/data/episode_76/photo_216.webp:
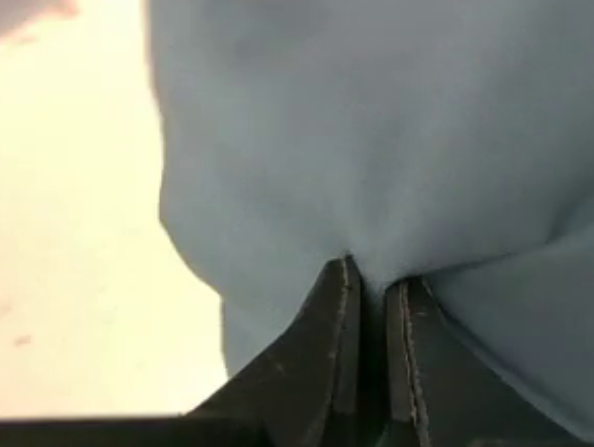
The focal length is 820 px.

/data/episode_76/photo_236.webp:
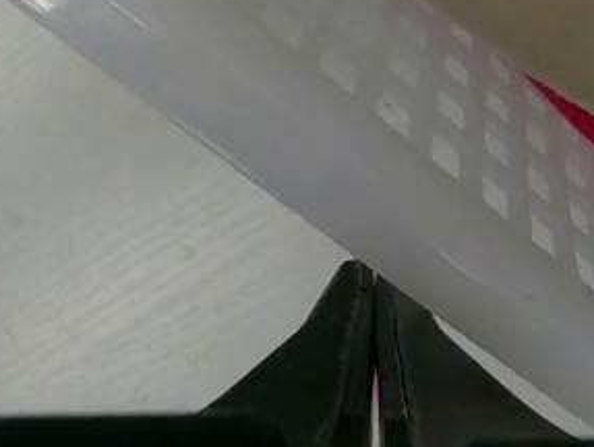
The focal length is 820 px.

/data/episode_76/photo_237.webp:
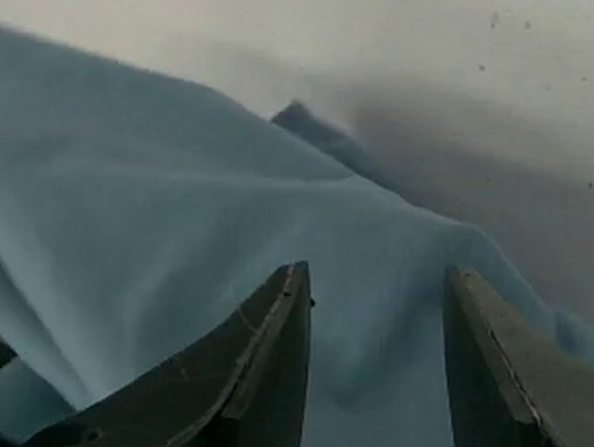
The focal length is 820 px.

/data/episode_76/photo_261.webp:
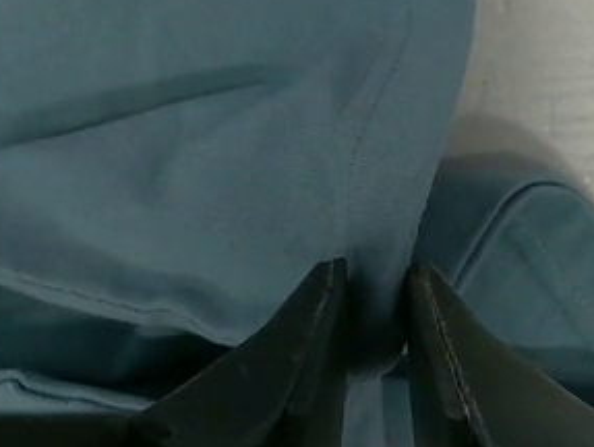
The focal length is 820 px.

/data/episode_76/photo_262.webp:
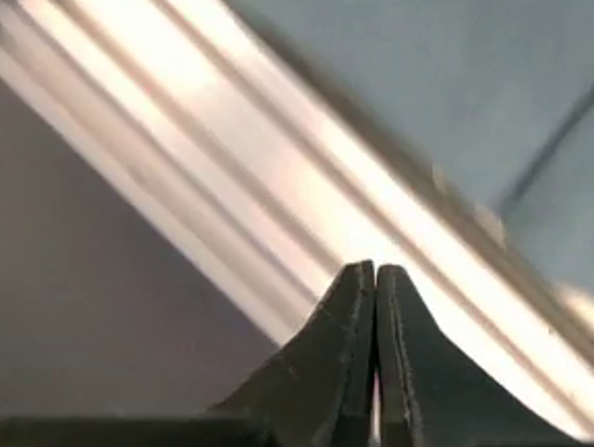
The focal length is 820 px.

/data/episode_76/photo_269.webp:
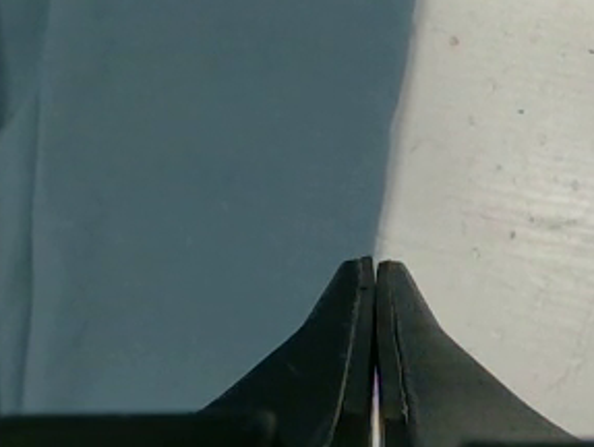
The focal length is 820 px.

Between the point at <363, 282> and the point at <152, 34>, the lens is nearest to the point at <363, 282>.
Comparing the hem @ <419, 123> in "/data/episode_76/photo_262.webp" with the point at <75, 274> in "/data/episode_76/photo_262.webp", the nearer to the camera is the hem @ <419, 123> in "/data/episode_76/photo_262.webp".
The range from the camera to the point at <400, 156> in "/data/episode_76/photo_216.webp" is 14.2cm.
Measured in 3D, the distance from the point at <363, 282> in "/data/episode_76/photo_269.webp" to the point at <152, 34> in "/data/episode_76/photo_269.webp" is 15.8cm.
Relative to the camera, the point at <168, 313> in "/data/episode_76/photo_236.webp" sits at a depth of 24.9cm.
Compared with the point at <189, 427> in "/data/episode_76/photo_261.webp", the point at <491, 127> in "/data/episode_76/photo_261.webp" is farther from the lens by 10.8cm.
